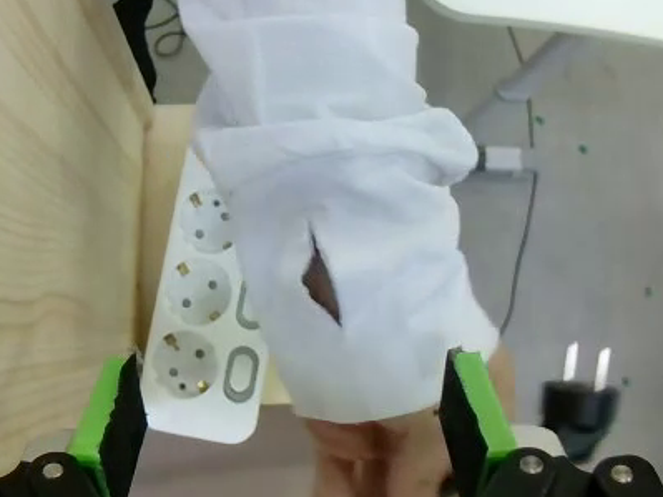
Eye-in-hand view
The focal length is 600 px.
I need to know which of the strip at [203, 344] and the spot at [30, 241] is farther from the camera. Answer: The strip at [203, 344] is the more distant one.
